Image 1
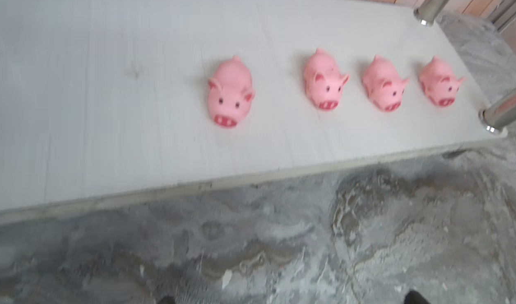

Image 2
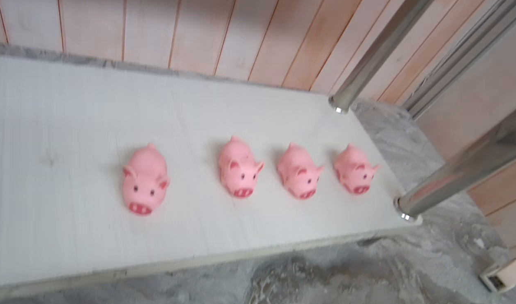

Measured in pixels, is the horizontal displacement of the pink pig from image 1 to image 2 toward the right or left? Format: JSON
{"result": "left"}
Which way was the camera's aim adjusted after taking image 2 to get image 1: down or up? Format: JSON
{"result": "down"}
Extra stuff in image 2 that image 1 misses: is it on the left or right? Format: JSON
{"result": "right"}
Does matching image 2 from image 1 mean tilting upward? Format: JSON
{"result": "yes"}
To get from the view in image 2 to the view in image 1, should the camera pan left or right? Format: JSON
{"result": "left"}
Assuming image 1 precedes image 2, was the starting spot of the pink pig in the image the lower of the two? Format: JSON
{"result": "no"}
